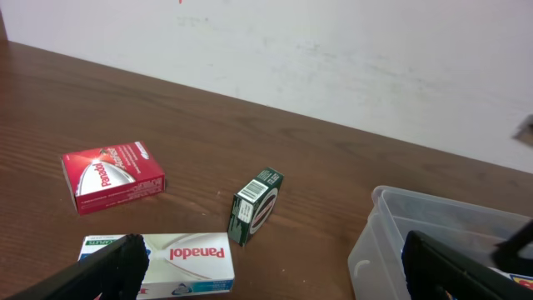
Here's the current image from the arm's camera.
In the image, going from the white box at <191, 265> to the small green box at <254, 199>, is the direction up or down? up
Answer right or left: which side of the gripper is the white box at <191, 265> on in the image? left
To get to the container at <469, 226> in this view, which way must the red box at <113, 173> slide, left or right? right
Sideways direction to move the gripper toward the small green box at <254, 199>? left
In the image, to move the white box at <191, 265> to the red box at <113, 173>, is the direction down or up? up
